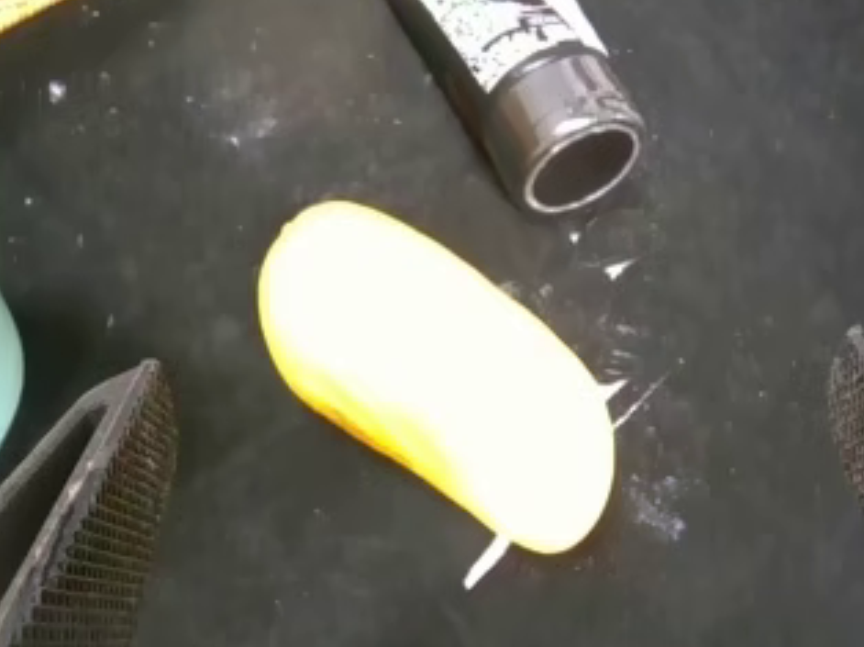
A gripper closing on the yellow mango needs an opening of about 5 cm.
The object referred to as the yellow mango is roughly 12 cm long.
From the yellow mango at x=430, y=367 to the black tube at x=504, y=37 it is 12 cm.
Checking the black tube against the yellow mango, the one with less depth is the yellow mango.
